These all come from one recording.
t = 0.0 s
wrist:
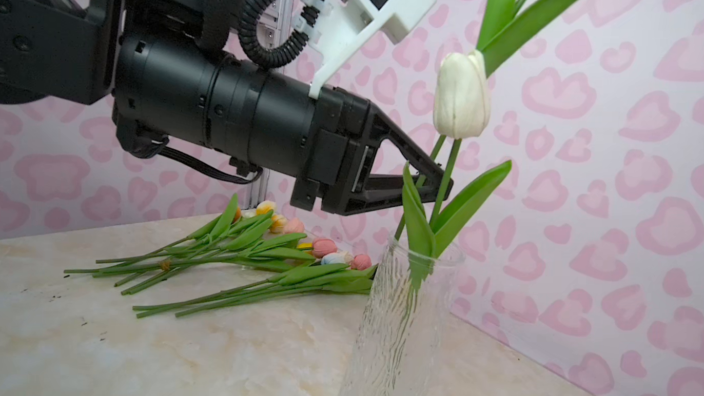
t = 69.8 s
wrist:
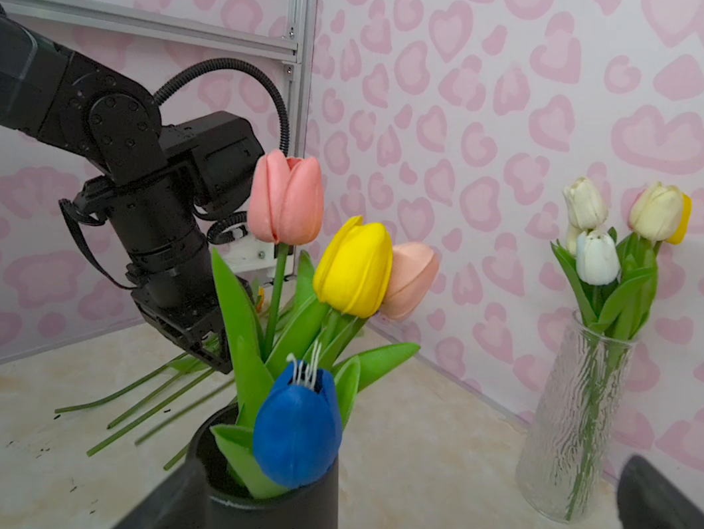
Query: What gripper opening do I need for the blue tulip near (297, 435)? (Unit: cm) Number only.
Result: 3.2
